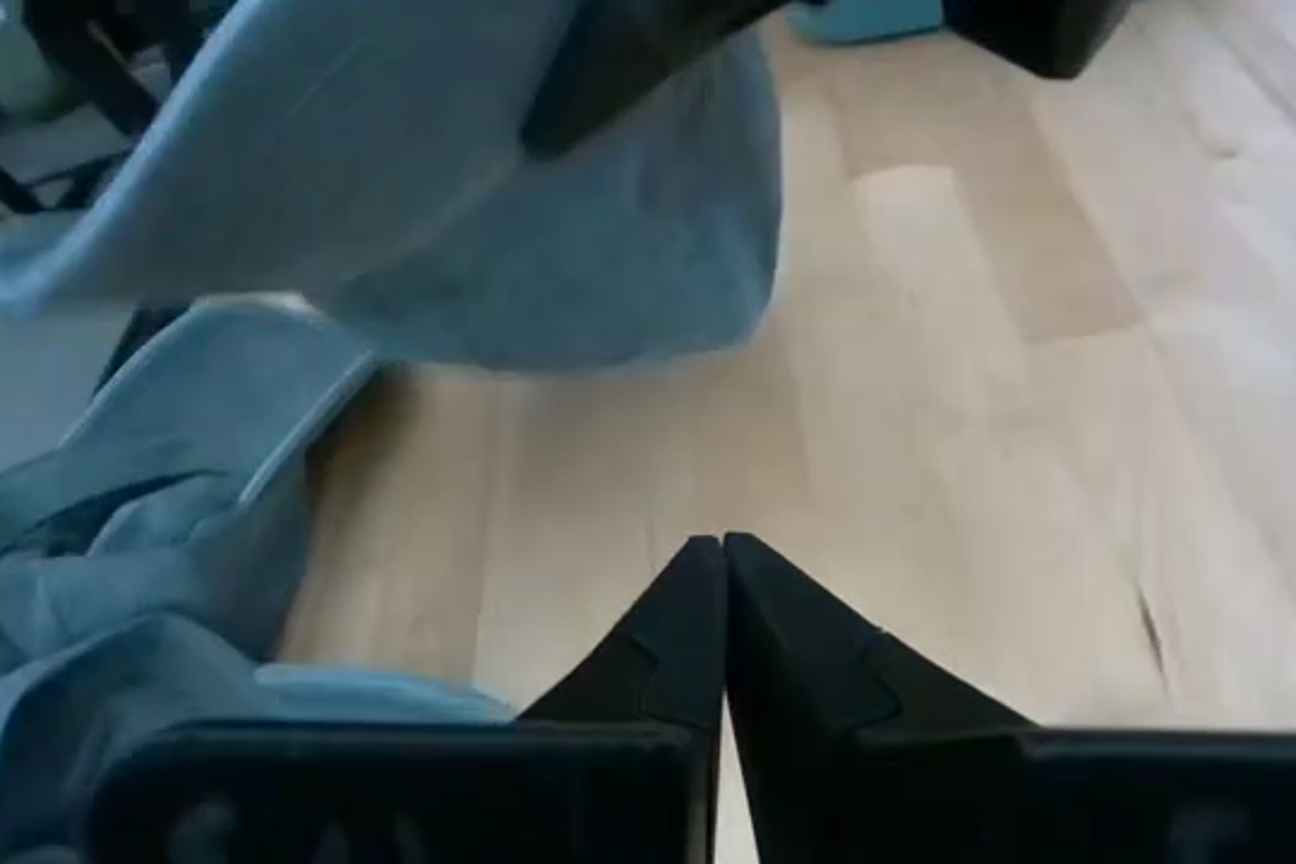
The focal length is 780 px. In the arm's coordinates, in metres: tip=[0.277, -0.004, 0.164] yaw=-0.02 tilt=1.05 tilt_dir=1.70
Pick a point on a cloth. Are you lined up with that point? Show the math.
Cloth: pixel (80, 598)
Where the gripper would land, going straight down: (815, 841)
Error right in the picture ≈ -0.258 m
Error up in the picture ≈ 0.083 m
Picture right, in the arm's axes = (cos(yaw), sin(yaw)) = (cos(-0.02), sin(-0.02)) = (1.000, -0.020)
Picture up, in the arm's axes = (-sin(yaw), cos(yaw)) = (0.020, 1.000)
Move = error right × picture right + error up × picture up = -0.258 × (1.000, -0.020) + 0.083 × (0.020, 1.000) = (-0.256, 0.088) m
New position = tip + move = (0.277, -0.004) + (-0.256, 0.088) = (0.021, 0.084) m
Distance to move = √((-0.256)² + 0.088²) = 0.271 m
Lined up (within 0.02 m)? 0.271 ≥ 0.02, so no
